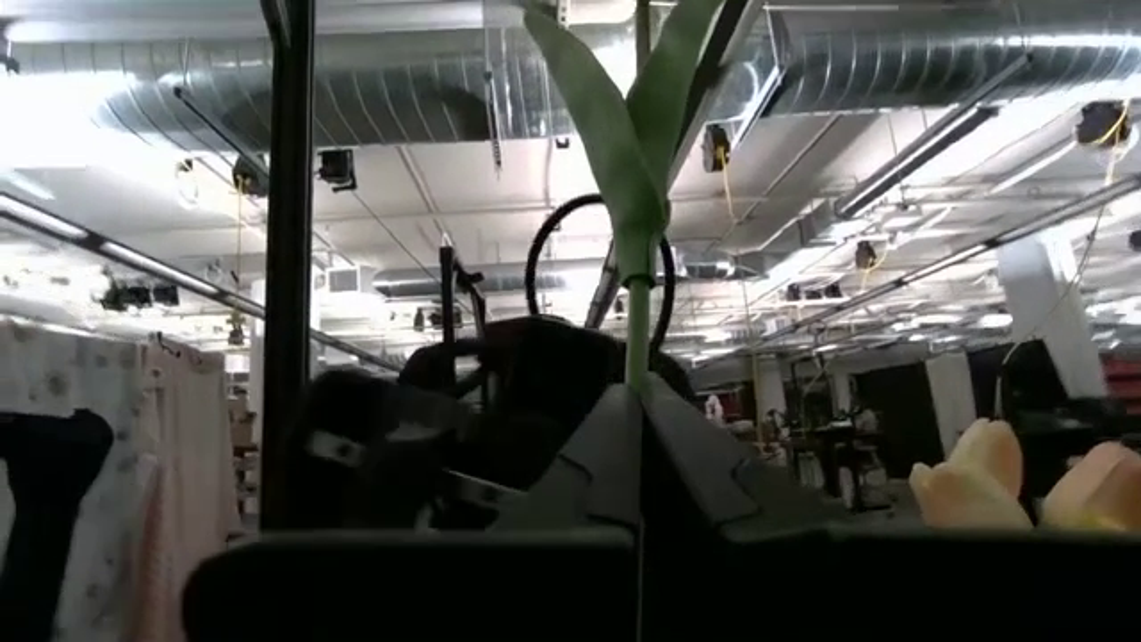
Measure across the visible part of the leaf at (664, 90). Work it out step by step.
True span ≈ 1.2 cm
Endpoints: (633, 83), (687, 96)
Apparent span = √((687 - 633)² + (96 - 83)²) = 56 px
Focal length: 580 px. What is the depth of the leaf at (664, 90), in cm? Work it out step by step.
Depth = focal length × true span / apparent span = 580 × 1.2 / 56 = 12.4 cm
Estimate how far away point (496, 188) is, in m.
4.18
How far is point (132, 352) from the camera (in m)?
2.71
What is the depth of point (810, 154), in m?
3.96
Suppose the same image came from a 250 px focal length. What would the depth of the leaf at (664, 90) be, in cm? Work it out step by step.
Depth = focal length × true span / apparent span = 250 × 1.2 / 56 = 5.4 cm
